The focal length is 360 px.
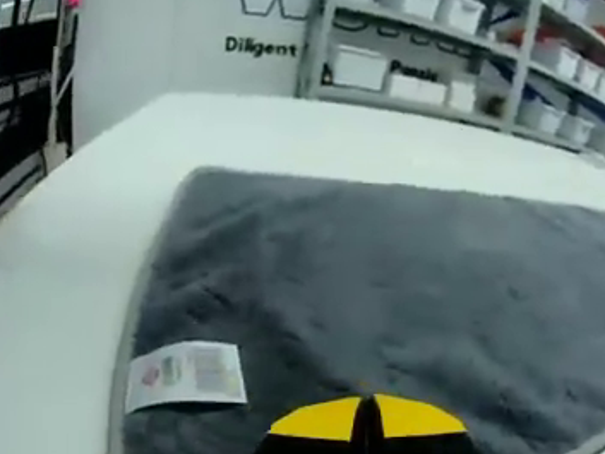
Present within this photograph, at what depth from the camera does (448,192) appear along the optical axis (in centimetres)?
40.3

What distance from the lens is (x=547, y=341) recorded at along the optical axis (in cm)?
17.6

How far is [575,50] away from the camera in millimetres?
2662

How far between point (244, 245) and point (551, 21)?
3.519m

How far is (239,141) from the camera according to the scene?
0.508 metres

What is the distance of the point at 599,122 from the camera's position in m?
3.022

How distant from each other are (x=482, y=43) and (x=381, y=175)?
7.390ft

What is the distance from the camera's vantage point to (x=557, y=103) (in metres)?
3.037

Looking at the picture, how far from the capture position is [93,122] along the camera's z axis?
7.422 ft

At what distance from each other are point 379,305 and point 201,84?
2586mm

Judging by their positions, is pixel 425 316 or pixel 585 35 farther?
pixel 585 35

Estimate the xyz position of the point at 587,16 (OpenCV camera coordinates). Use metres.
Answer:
(3.026, -2.440, 2.602)

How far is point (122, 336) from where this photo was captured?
159mm

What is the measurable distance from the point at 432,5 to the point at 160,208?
2.260 metres

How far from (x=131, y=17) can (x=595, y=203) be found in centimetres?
267.0

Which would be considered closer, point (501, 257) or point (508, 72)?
point (501, 257)

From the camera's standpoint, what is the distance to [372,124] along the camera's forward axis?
0.782m

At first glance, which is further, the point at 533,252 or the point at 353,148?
the point at 353,148

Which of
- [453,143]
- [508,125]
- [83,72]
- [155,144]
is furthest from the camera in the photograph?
[508,125]

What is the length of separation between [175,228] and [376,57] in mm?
2345

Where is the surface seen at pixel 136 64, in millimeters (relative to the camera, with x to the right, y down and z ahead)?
(-1198, -1121, 2178)

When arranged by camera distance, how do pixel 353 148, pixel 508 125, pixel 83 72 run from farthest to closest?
pixel 508 125
pixel 83 72
pixel 353 148

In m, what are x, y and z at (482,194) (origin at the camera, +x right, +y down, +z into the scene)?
(0.228, -0.043, 0.424)
